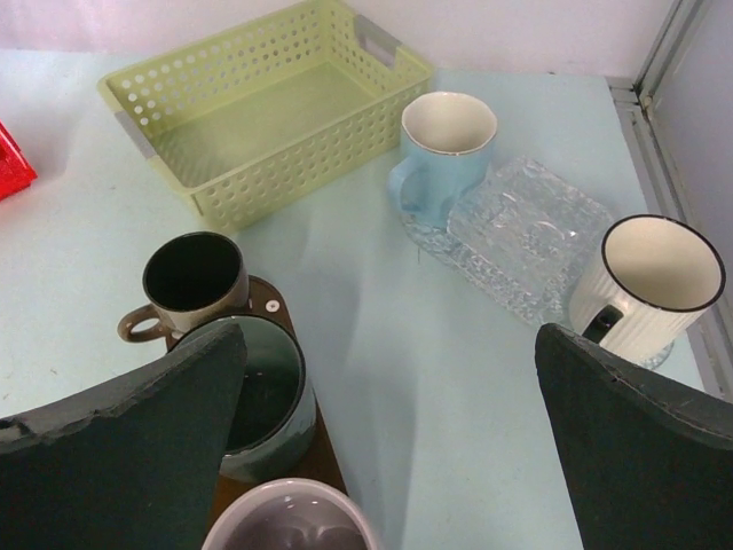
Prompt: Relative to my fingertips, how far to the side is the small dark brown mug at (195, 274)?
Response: Best guess: 0.144 metres to the left.

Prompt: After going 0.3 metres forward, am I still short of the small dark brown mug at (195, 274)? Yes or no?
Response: no

